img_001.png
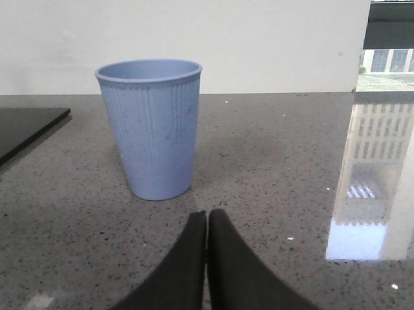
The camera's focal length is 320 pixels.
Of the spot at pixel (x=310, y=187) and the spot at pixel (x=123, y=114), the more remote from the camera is the spot at pixel (x=310, y=187).
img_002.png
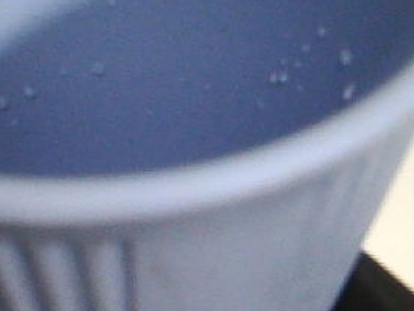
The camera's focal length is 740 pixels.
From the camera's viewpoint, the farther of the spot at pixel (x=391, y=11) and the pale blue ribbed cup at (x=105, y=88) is the pale blue ribbed cup at (x=105, y=88).
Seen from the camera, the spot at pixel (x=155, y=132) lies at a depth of 14 cm.
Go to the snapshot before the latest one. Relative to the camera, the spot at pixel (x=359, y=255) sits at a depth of 21 cm.
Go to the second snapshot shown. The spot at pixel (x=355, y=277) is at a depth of 10 cm.
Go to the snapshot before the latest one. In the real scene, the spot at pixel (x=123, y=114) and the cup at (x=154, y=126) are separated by 2 cm, point to point.
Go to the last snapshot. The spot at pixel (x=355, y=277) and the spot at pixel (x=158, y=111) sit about 5 cm from each other.
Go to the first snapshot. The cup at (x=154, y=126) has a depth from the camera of 23 cm.
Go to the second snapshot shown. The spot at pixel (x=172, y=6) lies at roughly 13 cm from the camera.
